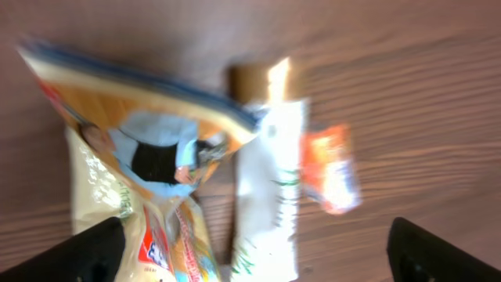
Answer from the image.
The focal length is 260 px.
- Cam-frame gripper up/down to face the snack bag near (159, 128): Up
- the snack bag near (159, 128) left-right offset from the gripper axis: Left: 2.0 inches
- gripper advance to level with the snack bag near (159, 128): 2.3 inches
